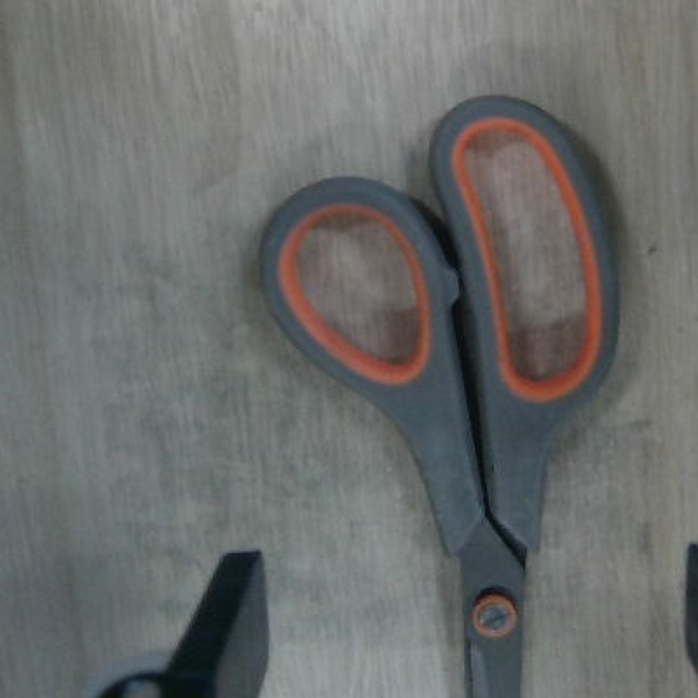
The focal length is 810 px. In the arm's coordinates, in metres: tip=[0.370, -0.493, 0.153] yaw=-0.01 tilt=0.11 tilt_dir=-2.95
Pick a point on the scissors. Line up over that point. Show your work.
Scissors: pixel (470, 437)
Going straight down, the gripper lands at: (477, 513)
Error right in the picture ≈ -0.001 m
Error up in the picture ≈ 0.018 m
Picture right, in the arm's axes = (cos(yaw), sin(yaw)) = (cos(-0.01), sin(-0.01)) = (1.000, -0.010)
Picture up, in the arm's axes = (-sin(yaw), cos(yaw)) = (0.010, 1.000)
Move = error right * picture right + error up * picture up = -0.001 * (1.000, -0.010) + 0.018 * (0.010, 1.000) = (-0.001, 0.018) m
Goal = tip + move = (0.370, -0.493) + (-0.001, 0.018) = (0.369, -0.475) m
Length of the move = sqrt((-0.001)^2 + 0.018^2) = 0.018 m
Lined up to begin with (within 0.02 m)? 0.018 < 0.02, so yes
